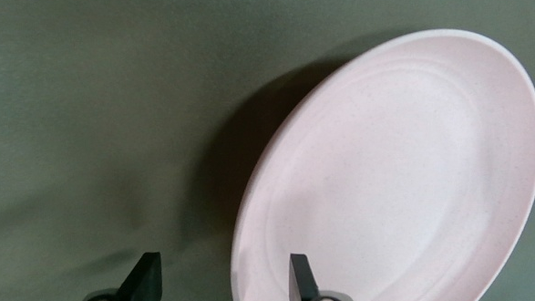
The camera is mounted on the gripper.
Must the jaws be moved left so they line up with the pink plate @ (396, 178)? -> No.
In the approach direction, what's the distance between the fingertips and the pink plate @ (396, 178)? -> I'd say 4.2 cm.
